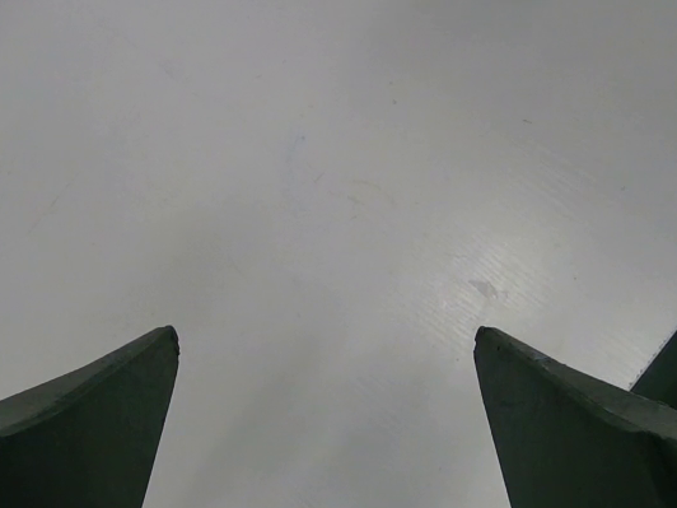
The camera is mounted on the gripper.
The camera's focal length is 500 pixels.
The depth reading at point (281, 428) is 35.8 cm.
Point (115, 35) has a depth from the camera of 45.4 cm.
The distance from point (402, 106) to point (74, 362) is 33.2 cm.
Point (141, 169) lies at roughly 42.0 cm from the camera.
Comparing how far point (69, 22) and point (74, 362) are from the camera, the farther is point (69, 22).
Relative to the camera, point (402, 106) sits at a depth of 39.6 cm.
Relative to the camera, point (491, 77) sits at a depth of 39.0 cm.
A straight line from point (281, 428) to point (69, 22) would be 41.3 cm long.
